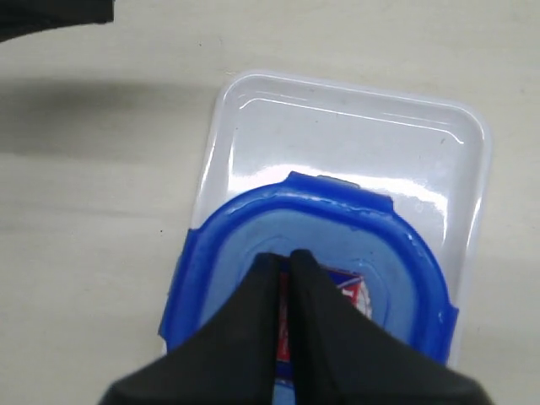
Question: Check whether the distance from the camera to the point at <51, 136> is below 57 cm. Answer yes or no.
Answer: Yes.

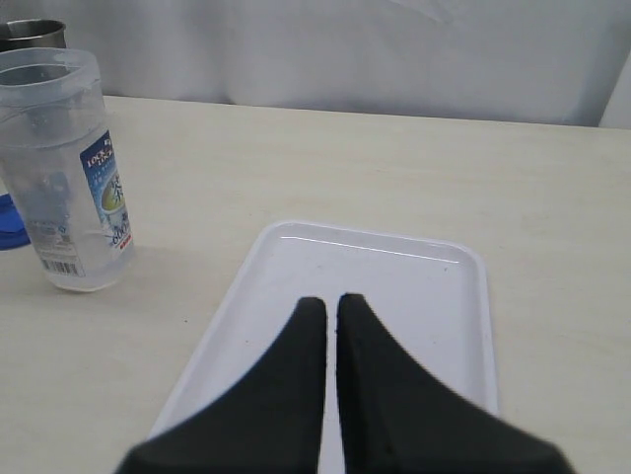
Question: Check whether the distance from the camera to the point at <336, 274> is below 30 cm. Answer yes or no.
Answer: No.

